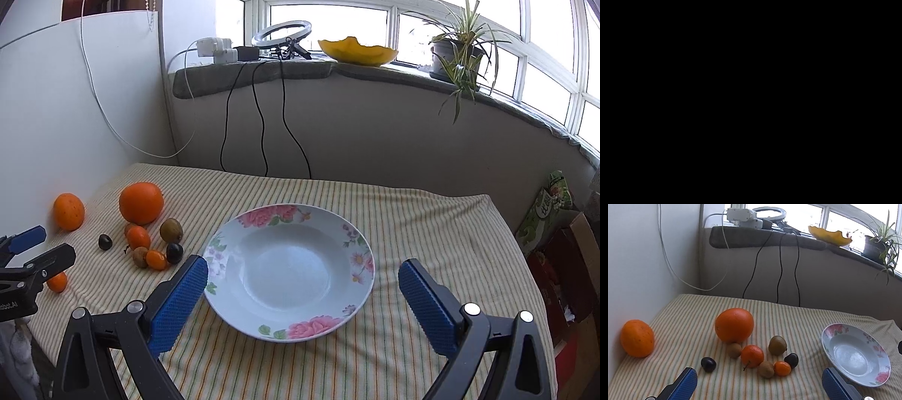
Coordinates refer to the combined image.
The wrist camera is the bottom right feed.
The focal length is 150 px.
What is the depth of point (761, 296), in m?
0.569
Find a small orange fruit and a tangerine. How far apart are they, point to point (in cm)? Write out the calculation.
Small orange fruit: pixel (782, 368), depth: about 22.6 cm
Tangerine: pixel (752, 356), depth: about 22.9 cm
Difference across the image: about 5.1 cm
Depth difference = 22.9 - 22.6 = 0.3 cm
Distance = sqrt(difference across the image^2 + depth difference^2) = sqrt(5.1^2 + 0.3^2) = 5.1 cm
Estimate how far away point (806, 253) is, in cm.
47.5
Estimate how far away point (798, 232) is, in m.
0.569
